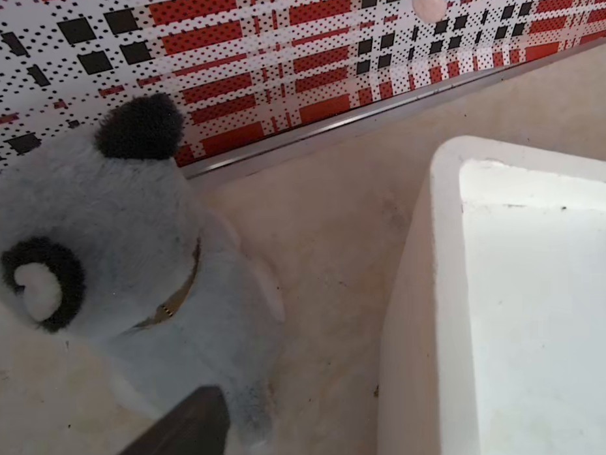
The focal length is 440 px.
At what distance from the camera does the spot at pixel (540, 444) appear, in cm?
17.0
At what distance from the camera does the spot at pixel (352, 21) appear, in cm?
47.9
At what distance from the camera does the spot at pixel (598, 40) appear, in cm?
62.5
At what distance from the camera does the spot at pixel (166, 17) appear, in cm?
41.1
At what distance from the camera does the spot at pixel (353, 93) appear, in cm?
58.6
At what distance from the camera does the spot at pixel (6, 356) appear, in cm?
47.2
